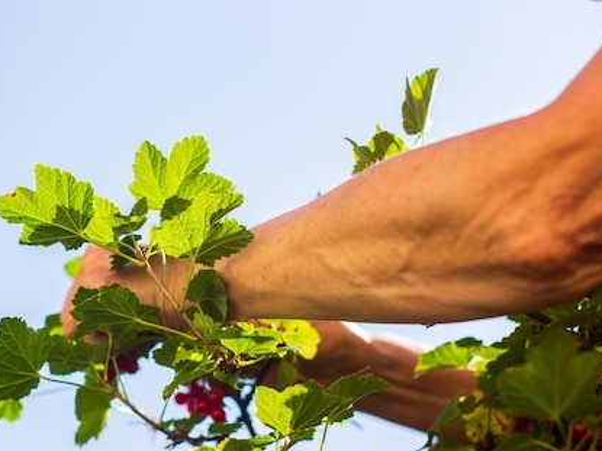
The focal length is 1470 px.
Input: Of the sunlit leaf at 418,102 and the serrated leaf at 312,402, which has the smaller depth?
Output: serrated leaf
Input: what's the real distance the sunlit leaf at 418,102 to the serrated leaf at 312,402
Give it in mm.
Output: 279
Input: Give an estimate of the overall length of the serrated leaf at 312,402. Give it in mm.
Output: 78
